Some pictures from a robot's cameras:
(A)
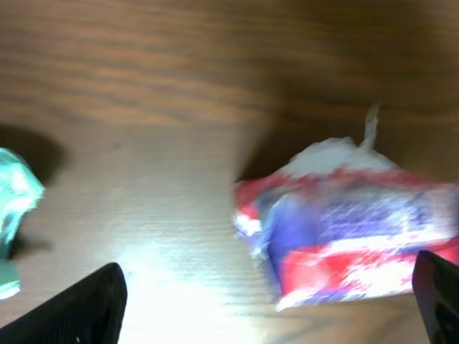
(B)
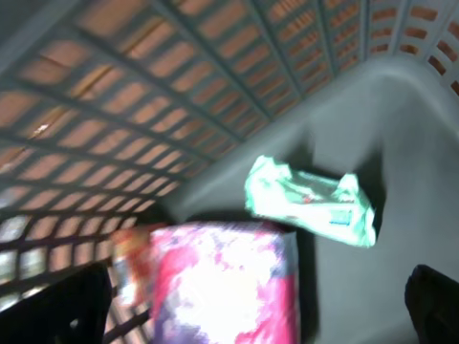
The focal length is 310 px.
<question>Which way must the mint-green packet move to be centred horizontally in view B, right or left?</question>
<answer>Left</answer>
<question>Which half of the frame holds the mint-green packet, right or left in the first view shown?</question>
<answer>Left</answer>
